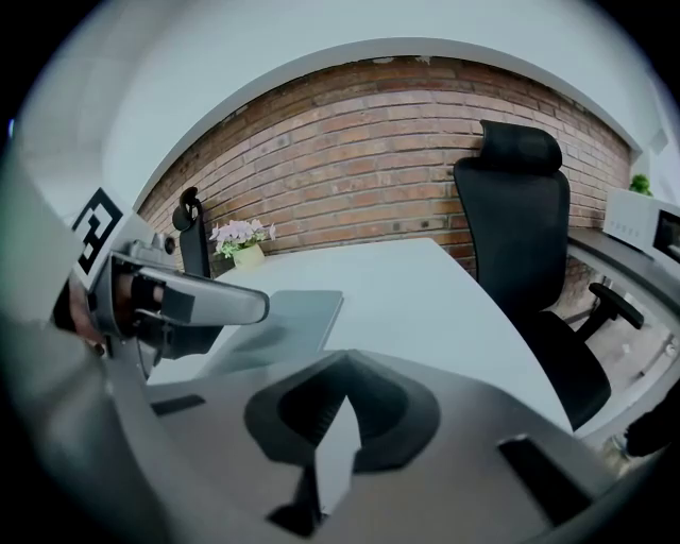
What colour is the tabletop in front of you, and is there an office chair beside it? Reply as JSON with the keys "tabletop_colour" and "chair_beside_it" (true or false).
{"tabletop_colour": "white", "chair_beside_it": true}
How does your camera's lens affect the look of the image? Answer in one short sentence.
The wide fisheye lens bends straight lines and leaves the corners dark.
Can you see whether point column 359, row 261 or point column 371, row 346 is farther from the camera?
point column 359, row 261
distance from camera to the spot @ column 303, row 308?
264 millimeters
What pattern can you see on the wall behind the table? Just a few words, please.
Reddish-brown brickwork
